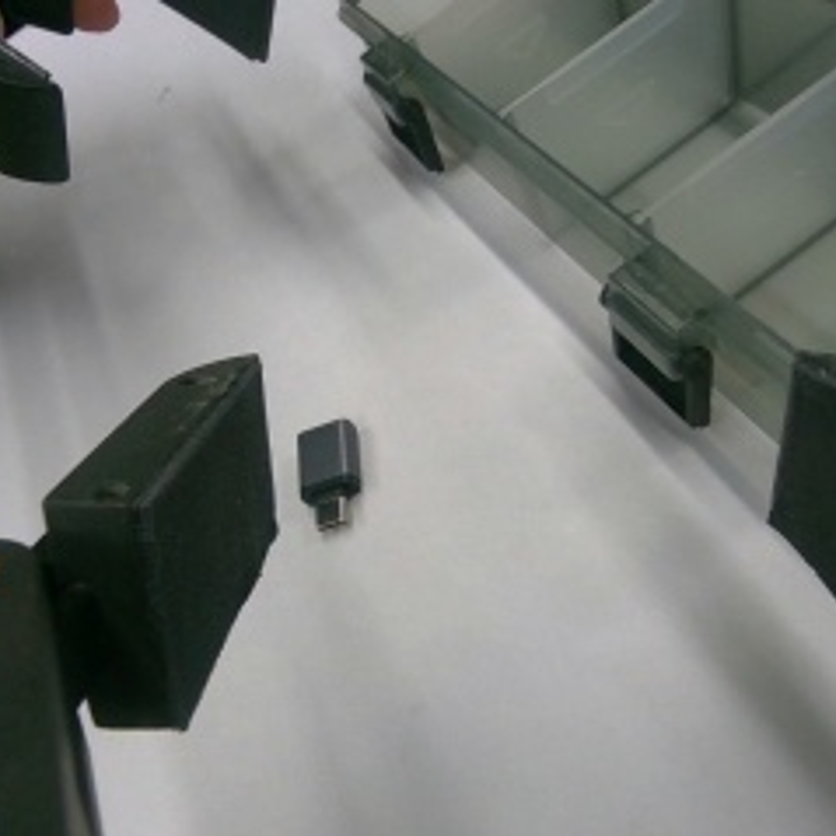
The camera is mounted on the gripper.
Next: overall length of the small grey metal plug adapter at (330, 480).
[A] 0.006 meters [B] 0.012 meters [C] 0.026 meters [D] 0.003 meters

[C] 0.026 meters

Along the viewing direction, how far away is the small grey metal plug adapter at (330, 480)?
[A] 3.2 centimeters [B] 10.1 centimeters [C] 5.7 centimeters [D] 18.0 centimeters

[D] 18.0 centimeters

